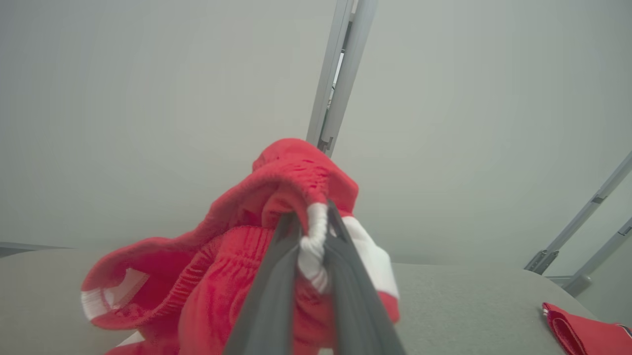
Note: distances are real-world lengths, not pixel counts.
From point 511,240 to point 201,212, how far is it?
1043 mm

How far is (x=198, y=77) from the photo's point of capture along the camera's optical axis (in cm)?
47.1

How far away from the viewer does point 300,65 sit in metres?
0.487

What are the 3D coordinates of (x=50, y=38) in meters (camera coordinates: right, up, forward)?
(-0.469, 0.264, 0.399)

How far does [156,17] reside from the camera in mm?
411

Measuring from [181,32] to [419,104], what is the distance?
51.2 centimetres

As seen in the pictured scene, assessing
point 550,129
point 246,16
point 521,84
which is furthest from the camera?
point 550,129

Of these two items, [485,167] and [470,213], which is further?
[470,213]

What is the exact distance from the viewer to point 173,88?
0.474 metres

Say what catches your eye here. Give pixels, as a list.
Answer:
- bunched white strip (313, 241)

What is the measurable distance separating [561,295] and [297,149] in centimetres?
68.5

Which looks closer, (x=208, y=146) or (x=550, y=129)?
(x=208, y=146)

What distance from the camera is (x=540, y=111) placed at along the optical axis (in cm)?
60.9

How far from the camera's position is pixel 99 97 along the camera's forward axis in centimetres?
46.3

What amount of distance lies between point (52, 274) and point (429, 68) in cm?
72.8

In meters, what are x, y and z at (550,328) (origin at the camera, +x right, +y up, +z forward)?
(0.386, -0.232, 0.374)

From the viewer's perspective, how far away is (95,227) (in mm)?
614

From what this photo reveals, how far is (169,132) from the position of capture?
51.8cm
